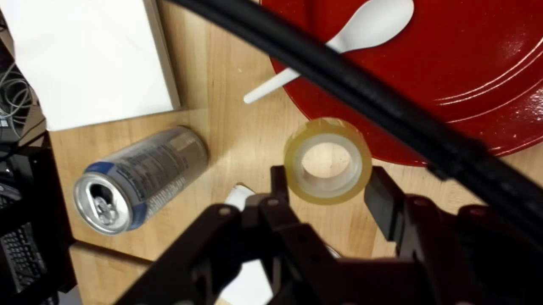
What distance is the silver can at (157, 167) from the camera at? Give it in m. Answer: 0.273
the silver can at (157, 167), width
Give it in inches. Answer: 2.5
